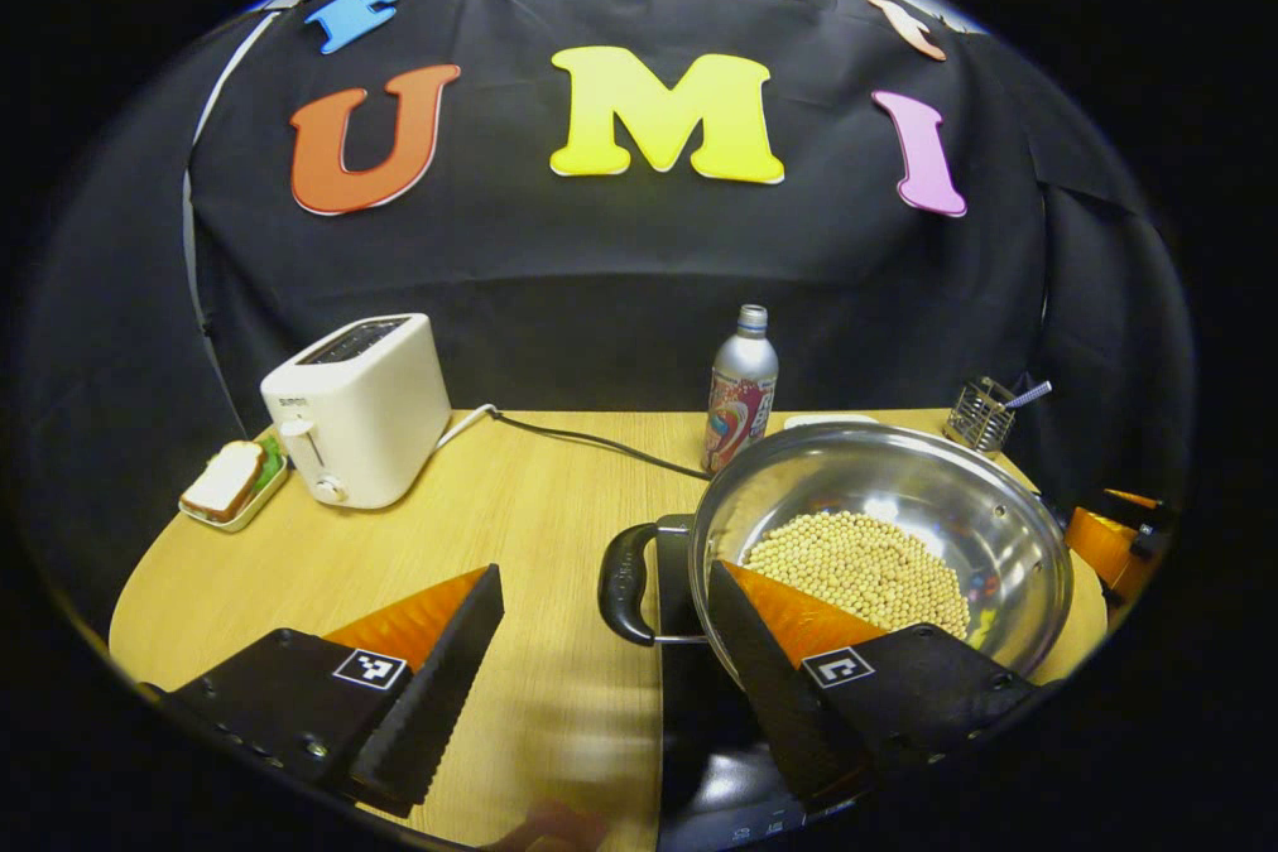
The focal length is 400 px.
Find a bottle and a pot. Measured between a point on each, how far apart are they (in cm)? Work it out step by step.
Bottle: pixel (740, 391), depth: about 32.6 cm
Pot: pixel (882, 537), depth: about 22.8 cm
Offset across the image: about 14.7 cm
Depth offset = 32.6 - 22.8 = 9.8 cm
Total distance = sqrt(offset across the image^2 + depth offset^2) = sqrt(14.7^2 + 9.8^2) = 17.7 cm
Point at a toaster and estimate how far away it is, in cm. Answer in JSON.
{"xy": [358, 410], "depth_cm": 28.6}
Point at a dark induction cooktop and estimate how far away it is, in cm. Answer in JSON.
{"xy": [692, 701], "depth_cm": 15.3}
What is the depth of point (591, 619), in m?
0.239
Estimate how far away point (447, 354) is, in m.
0.570
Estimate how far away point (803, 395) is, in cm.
60.4
